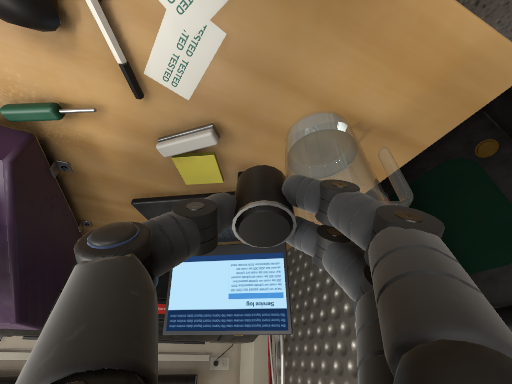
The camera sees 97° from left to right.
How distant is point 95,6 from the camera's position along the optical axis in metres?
0.220

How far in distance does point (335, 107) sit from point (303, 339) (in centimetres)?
116.3

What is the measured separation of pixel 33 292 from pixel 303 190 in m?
0.595

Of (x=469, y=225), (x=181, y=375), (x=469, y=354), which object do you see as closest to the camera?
(x=469, y=354)

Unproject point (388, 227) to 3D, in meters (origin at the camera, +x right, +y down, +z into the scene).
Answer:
(0.049, 0.013, 0.084)

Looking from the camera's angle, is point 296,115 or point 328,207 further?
point 296,115

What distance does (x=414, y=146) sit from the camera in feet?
1.232

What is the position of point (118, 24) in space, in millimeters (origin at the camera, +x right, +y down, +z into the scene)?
(-147, -179, 241)

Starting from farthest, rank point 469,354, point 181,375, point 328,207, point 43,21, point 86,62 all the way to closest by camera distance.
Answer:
point 181,375
point 86,62
point 43,21
point 328,207
point 469,354

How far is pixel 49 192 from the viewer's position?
1.357 ft

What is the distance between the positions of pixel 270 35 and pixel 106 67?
0.203 m

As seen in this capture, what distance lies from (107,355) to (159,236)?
5.3cm

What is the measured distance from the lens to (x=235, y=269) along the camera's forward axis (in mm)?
619

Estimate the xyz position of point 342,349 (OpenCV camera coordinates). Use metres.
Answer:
(0.341, 0.620, 0.888)

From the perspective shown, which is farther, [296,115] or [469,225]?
[469,225]

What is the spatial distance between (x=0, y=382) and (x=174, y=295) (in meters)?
1.569

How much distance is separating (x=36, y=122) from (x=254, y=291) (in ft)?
1.814

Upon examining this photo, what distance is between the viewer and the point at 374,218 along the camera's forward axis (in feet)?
0.305

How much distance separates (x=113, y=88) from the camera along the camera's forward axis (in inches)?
11.75

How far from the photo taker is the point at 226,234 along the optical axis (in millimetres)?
610

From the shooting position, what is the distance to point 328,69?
10.90 inches

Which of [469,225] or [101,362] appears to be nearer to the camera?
[101,362]

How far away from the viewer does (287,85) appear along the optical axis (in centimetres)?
29.3
